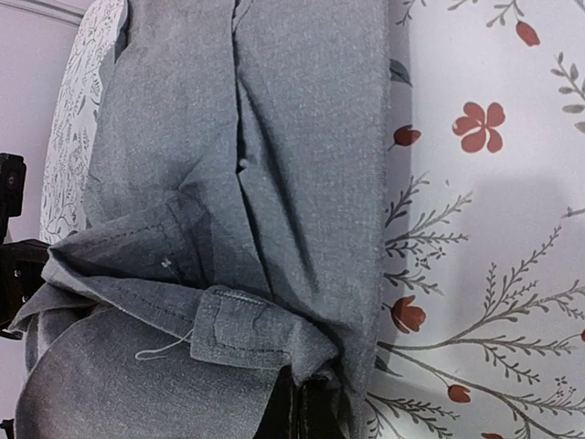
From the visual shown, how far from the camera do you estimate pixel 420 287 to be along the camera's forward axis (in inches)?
3.40

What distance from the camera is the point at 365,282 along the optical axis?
91 millimetres

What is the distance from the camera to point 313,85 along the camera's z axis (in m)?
0.10

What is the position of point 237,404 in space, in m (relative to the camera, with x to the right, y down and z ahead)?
(-0.021, 0.068, 0.099)

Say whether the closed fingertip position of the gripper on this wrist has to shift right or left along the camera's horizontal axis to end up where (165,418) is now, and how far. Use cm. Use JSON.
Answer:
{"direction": "left", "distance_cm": 5.4}

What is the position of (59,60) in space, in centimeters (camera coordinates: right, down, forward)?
(-45.5, -30.5, 43.2)

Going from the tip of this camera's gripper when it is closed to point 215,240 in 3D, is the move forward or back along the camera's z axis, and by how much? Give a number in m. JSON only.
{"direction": "forward", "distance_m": 0.028}

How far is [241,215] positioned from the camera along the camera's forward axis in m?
0.11

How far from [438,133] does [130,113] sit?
0.572 ft

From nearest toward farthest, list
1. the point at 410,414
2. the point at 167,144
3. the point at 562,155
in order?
the point at 562,155 → the point at 410,414 → the point at 167,144

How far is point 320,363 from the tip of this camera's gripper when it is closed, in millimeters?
15

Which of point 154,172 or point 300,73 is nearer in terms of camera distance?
point 300,73

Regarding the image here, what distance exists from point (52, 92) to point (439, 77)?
65.0 centimetres

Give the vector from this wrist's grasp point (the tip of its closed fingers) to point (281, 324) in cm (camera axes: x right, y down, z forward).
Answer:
(-0.5, -1.8, 0.5)

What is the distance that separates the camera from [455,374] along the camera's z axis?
0.08 metres

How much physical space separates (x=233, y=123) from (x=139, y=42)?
13.6cm

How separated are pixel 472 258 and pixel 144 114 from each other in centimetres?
17.3

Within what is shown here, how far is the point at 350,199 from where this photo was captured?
9.2 cm

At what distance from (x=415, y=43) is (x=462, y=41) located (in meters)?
0.02

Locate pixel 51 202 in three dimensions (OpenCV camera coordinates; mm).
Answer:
(-364, -23, 370)

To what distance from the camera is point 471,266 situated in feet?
0.26

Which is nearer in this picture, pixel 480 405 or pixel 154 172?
pixel 480 405

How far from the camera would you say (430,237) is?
85 mm

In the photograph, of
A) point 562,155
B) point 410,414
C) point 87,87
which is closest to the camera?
point 562,155

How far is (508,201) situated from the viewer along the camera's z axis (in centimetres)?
7.2

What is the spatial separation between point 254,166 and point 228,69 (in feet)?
0.16

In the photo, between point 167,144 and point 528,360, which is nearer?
point 528,360
